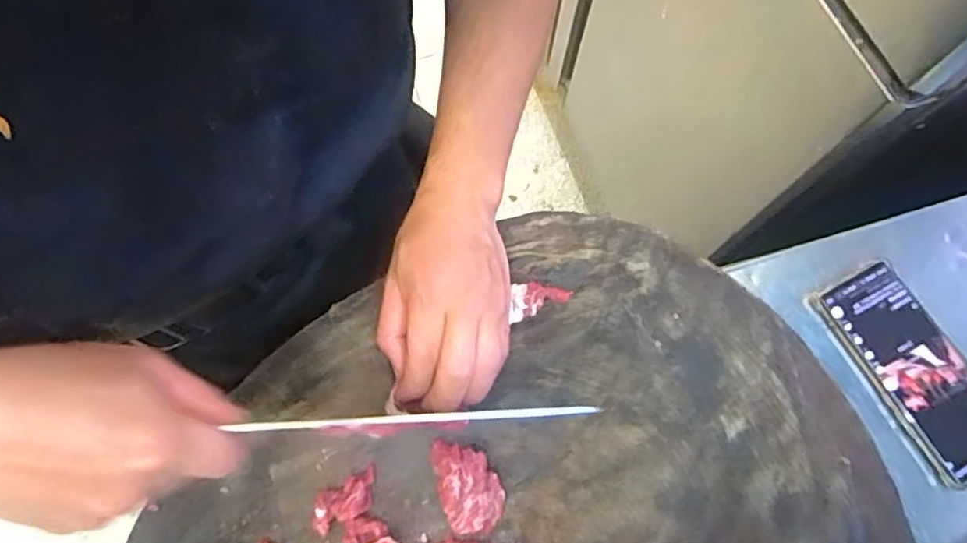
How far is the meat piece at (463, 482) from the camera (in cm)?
35.7
